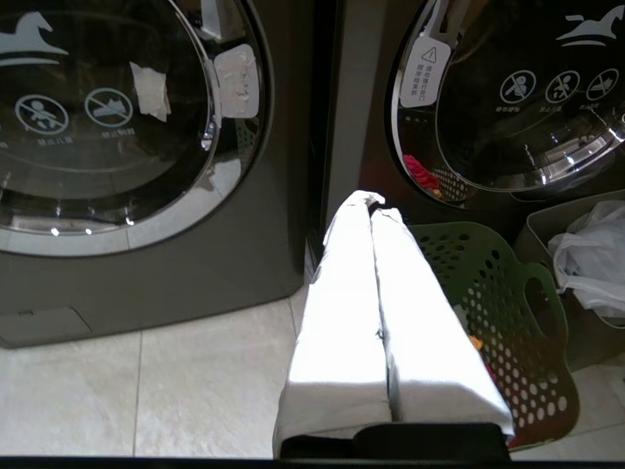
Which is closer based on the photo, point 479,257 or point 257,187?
point 257,187

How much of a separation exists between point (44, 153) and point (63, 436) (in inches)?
21.73

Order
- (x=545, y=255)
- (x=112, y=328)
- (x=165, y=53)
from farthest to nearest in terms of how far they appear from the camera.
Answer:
(x=112, y=328)
(x=545, y=255)
(x=165, y=53)

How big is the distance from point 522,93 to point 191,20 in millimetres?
465

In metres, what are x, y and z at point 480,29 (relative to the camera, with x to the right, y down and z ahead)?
(0.209, -0.256, 0.521)

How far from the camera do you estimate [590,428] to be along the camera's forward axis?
2.730ft

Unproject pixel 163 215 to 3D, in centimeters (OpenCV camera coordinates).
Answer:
(-23.3, -3.1, 67.8)

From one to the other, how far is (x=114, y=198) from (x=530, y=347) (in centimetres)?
69.4

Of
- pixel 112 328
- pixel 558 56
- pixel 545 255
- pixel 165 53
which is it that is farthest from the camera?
pixel 112 328

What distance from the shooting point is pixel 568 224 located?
0.875 m

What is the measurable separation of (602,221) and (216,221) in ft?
2.423

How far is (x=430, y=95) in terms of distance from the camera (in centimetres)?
57.9

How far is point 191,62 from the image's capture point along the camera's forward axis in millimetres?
510

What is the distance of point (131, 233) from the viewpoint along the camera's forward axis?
2.257 ft

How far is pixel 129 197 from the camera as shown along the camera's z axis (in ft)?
2.130

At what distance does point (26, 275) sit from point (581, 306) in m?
0.931

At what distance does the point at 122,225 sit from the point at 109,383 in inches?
15.19

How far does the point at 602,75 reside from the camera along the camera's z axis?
2.018 ft

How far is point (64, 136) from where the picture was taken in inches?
21.57

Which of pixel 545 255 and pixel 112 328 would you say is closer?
pixel 545 255

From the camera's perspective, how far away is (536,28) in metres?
0.536

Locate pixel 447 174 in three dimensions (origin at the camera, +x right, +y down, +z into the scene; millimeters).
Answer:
(227, -102, 707)

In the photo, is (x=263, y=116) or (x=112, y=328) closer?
(x=263, y=116)
